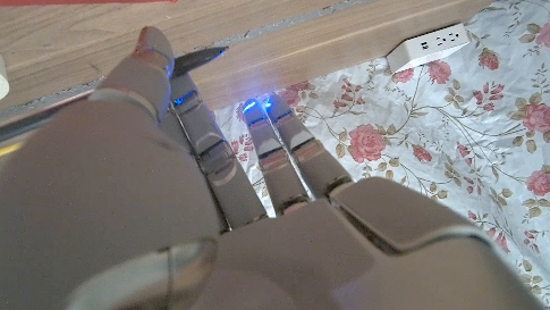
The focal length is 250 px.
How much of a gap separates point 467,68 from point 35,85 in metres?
0.821

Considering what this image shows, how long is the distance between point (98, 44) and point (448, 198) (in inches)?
26.08

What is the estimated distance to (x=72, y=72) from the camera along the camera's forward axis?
282 millimetres

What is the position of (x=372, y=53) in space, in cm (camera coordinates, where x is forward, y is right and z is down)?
(59.6, 21.2, -20.6)

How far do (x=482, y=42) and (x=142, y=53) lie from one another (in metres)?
0.764

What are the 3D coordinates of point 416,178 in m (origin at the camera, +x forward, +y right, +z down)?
(0.575, 0.295, 0.047)

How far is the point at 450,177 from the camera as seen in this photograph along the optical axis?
23.30 inches

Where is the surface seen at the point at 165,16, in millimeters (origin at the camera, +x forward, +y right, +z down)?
(255, -116, -133)

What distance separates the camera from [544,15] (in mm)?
593

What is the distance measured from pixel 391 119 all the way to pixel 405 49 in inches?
5.46

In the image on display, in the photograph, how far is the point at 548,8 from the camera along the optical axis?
59.1 centimetres

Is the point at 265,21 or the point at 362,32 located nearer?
the point at 265,21

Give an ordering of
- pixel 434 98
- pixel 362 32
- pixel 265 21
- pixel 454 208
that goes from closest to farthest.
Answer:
pixel 265 21 → pixel 362 32 → pixel 454 208 → pixel 434 98

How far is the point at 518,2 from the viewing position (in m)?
0.602

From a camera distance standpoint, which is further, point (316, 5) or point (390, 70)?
point (390, 70)

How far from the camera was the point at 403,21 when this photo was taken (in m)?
0.483

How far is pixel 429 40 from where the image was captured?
58.4 centimetres

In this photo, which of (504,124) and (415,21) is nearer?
(415,21)

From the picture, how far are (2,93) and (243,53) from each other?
0.955ft

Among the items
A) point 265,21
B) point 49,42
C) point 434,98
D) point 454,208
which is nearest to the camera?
point 49,42

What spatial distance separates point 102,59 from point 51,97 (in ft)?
0.348

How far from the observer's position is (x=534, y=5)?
0.596m

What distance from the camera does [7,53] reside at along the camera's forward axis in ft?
0.726
